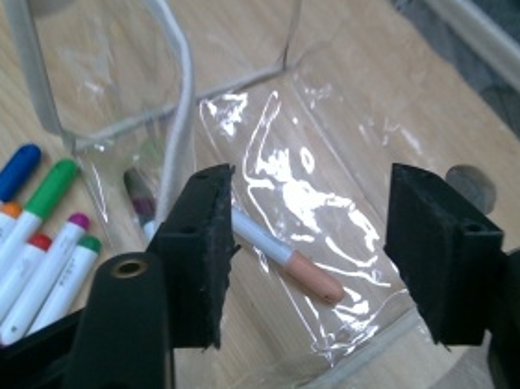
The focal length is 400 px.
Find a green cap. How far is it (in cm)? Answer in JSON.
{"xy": [56, 184], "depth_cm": 28.6}
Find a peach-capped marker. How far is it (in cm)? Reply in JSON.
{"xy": [311, 276], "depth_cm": 29.2}
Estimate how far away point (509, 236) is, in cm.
34.0
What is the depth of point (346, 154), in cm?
35.0
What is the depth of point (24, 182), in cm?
29.7
